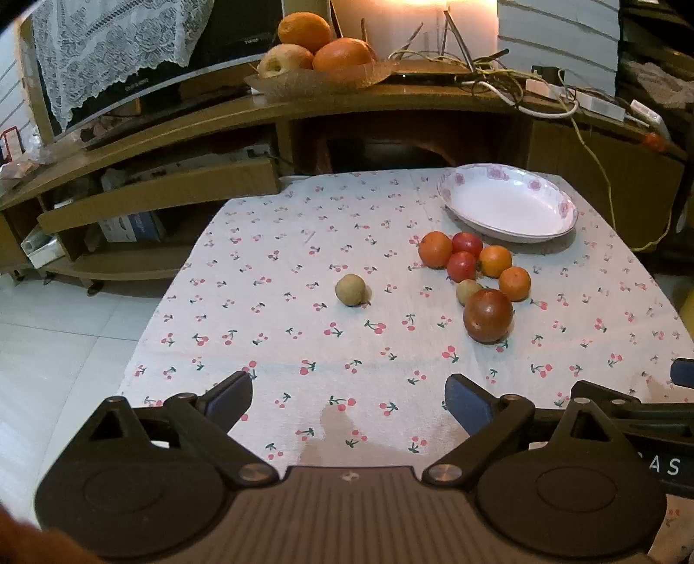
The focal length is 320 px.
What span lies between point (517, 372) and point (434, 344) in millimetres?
72

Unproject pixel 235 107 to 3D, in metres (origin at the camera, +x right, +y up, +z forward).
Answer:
(-0.189, 0.320, 0.442)

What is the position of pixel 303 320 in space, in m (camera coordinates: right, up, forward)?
(-0.041, -0.017, 0.284)

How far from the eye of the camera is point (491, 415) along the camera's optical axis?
0.091m

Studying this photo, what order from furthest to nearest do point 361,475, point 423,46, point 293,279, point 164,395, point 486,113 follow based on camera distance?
point 423,46, point 486,113, point 293,279, point 164,395, point 361,475

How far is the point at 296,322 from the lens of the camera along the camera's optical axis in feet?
0.925

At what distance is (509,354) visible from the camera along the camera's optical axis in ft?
0.773

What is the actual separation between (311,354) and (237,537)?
21.6 cm

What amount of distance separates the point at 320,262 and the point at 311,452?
201 mm

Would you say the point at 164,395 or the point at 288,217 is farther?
the point at 288,217

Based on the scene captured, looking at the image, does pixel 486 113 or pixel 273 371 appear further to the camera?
pixel 486 113

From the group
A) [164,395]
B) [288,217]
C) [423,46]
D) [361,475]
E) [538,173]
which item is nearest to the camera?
[361,475]

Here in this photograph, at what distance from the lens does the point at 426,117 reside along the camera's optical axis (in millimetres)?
518

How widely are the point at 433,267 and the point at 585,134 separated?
0.423m

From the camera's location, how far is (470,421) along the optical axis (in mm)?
106

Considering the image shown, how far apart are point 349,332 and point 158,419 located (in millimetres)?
200

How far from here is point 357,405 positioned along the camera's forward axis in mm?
221

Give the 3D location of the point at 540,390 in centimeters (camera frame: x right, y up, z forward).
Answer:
(14.5, -6.8, 20.8)

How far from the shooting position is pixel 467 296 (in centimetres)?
26.3

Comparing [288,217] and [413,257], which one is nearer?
[413,257]

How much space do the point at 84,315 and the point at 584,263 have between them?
109.9 cm

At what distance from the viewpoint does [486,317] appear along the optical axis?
22.9cm

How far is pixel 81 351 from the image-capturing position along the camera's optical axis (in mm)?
599
